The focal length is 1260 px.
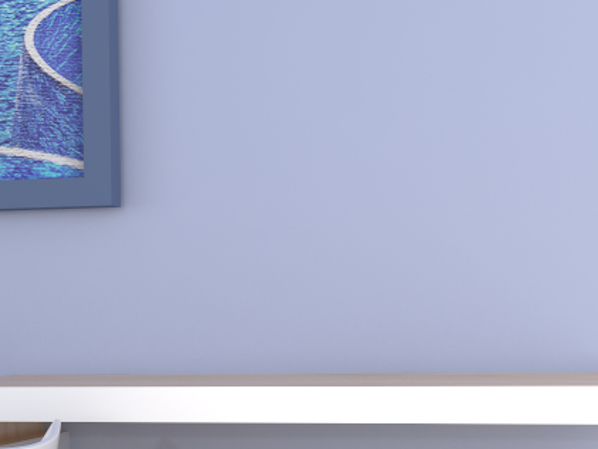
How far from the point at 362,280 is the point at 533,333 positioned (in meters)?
0.36

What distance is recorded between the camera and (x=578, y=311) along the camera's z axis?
96.6 inches

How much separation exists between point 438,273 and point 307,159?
0.36 meters

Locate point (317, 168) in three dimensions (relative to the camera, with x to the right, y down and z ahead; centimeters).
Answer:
(4, -11, 261)

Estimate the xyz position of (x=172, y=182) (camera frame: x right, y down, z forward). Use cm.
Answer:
(-26, -9, 269)

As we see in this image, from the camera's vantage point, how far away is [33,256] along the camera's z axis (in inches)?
109

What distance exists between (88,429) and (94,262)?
359 mm

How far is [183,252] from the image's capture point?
8.77 ft

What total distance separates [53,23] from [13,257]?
506 millimetres

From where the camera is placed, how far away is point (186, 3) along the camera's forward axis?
271 cm

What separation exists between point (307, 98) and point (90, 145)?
462 millimetres

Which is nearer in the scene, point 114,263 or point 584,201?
point 584,201

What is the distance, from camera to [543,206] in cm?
249

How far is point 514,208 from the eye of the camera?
2.50 meters

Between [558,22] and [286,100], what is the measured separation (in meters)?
0.57

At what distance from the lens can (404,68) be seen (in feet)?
8.46

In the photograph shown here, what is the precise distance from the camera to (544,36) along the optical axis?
2.51 meters

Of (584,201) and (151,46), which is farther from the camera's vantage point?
(151,46)

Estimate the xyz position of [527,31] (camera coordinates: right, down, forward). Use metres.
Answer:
(0.46, -0.38, 2.52)

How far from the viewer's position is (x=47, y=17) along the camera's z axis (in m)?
2.71
